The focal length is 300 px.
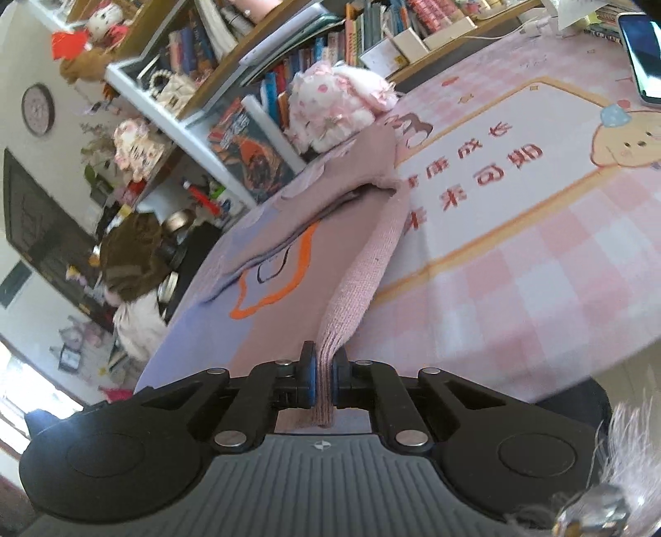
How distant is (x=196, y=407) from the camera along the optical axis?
65mm

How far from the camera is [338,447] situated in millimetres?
54

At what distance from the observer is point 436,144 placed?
0.301 metres

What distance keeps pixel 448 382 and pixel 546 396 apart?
0.060 m

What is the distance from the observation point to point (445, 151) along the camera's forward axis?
277 mm

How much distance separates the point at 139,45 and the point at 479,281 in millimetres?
990

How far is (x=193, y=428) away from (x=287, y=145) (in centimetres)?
68.5

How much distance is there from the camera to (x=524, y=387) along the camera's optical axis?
0.338 feet

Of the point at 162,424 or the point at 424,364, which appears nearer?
the point at 162,424

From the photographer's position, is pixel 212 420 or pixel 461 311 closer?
pixel 212 420

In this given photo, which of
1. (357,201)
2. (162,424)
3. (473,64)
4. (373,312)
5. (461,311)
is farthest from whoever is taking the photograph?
(473,64)

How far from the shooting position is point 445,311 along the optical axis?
0.162 m

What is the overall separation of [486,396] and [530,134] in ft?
0.774

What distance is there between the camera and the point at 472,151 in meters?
0.242

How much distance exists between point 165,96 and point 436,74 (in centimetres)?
66.1

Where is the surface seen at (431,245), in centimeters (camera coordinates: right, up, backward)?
(7.9, 2.1, -20.7)

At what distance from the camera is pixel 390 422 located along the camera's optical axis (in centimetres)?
6.0

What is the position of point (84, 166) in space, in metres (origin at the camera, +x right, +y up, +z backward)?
(-1.077, 0.500, -1.042)

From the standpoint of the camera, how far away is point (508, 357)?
0.386ft

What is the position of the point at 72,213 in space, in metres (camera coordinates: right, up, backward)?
(-1.456, 0.364, -1.363)

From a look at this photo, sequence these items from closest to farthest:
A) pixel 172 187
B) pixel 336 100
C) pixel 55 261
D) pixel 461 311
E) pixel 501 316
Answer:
pixel 501 316
pixel 461 311
pixel 336 100
pixel 172 187
pixel 55 261

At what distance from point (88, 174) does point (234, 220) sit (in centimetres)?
85.4

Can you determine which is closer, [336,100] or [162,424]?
[162,424]
